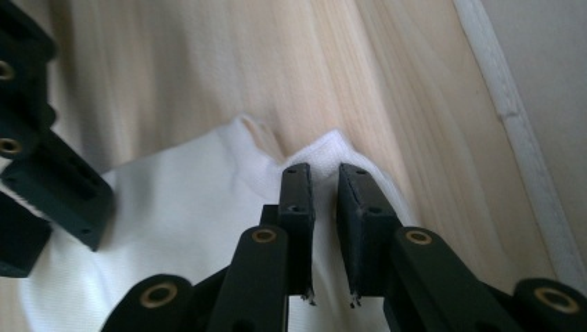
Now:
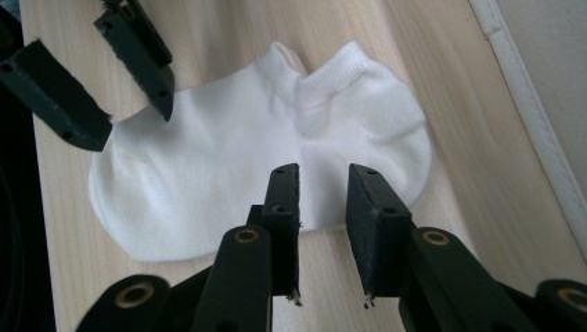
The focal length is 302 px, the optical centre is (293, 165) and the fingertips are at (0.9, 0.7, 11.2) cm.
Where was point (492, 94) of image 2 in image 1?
[503, 192]
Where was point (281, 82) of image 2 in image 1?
[247, 164]
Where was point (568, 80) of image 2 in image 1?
out of view
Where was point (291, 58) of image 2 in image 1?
[261, 135]
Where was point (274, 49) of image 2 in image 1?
[239, 123]
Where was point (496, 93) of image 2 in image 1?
[508, 191]
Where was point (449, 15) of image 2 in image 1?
[455, 87]
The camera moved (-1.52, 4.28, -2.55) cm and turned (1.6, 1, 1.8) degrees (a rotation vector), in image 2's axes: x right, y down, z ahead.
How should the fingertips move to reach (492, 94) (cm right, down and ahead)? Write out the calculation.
Match in image 1: (503, 192)
Lens distortion: small
Without the rotation = (503, 192) rotated by (-1.6, -1, -1.8) degrees = (497, 194)
Shift in y = 194 − 94 = 100 px
Pixels from centre = 194 − 165 = 29 px
Depth = (focal length × move down − pixels from centre × move ahead) / shift = (302 × 4.28 − 29 × (-2.55)) / 100 = (1292.56 − (-73.95)) / 100 = 1366.51 / 100 = 13.7 cm
Right of the camera = (x − centre x) × depth / focal length = (492 − 293) × 13.7 / 302 = 9.0 cm
Down from the camera = (y − centre y) × depth / focal length = (94 − 165) × 13.7 / 302 = -3.2 cm
From the fingertips = (right, down, depth) − fingertips = (9.0, -3.2, 13.7) − (0.9, 0.7, 11.2) = (8.1, -3.9, 2.5) cm
Is that point where the fingertips would close? no
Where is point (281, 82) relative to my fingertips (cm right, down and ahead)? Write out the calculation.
Match in image 1: (247, 164)
Lens distortion: small
Without the rotation = (247, 164) rotated by (-1.6, -1, -1.8) degrees = (242, 174)
Shift in y = 174 − 82 = 92 px
Pixels from centre = 174 − 165 = 9 px
Depth = (focal length × move down − pixels from centre × move ahead) / shift = (302 × 4.28 − 9 × (-2.55)) / 92 = (1292.56 − (-22.95)) / 92 = 1315.51 / 92 = 14.3 cm
Right of the camera = (x − centre x) × depth / focal length = (281 − 293) × 14.3 / 302 = -0.6 cm
Down from the camera = (y − centre y) × depth / focal length = (82 − 165) × 14.3 / 302 = -3.9 cm
From the fingertips = (right, down, depth) − fingertips = (-0.6, -3.9, 14.3) − (0.9, 0.7, 11.2) = (-1.5, -4.6, 3.1) cm
Is that point where the fingertips would close? no
